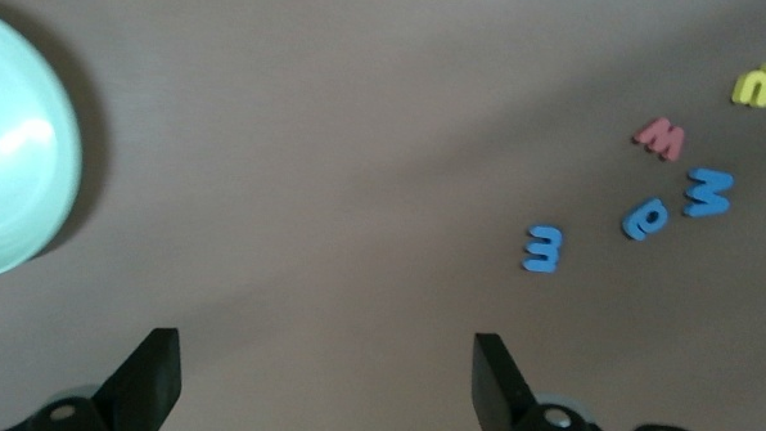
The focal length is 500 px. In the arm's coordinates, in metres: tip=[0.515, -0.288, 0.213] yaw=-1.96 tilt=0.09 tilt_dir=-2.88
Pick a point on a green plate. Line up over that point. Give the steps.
Green plate: at (10, 125)
Going straight down, the gripper lands at: (330, 205)
Offset right in the picture: about -0.224 m
Offset up in the picture: about 0.067 m
Picture right, in the arm's axes = (cos(yaw), sin(yaw)) = (cos(-1.96), sin(-1.96)) = (-0.379, -0.925)
Picture up, in the arm's axes = (-sin(yaw), cos(yaw)) = (0.925, -0.379)
Move = offset right * picture right + offset up * picture up = -0.224 * (-0.379, -0.925) + 0.067 * (0.925, -0.379) = (0.147, 0.182) m
Goal = tip + move = (0.515, -0.288) + (0.147, 0.182) = (0.662, -0.106) m
Distance to move = sqrt(0.147^2 + 0.182^2) = 0.234 m
Already lined up (within 0.02 m)? 0.234 >= 0.02, so no
